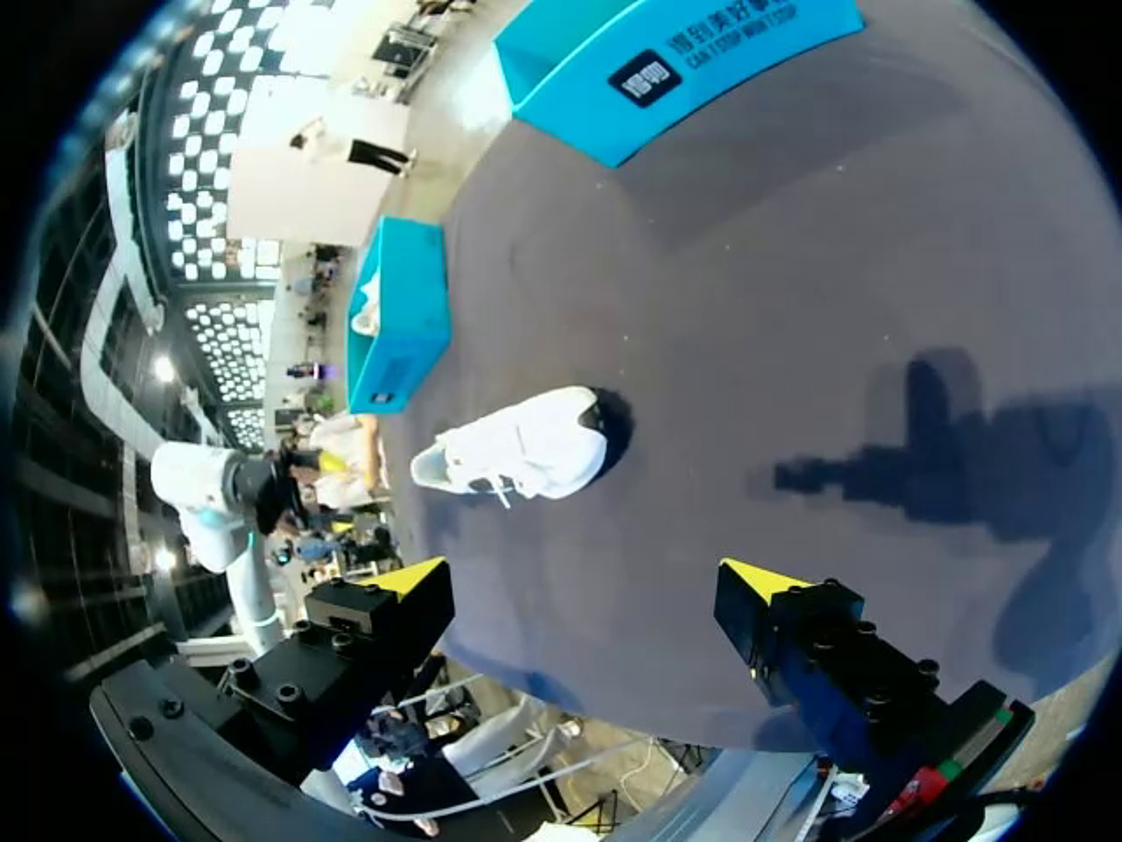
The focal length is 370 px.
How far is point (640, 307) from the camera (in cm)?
33.4
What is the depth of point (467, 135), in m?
2.44
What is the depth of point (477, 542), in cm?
58.6
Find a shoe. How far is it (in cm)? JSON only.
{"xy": [523, 444], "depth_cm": 35.2}
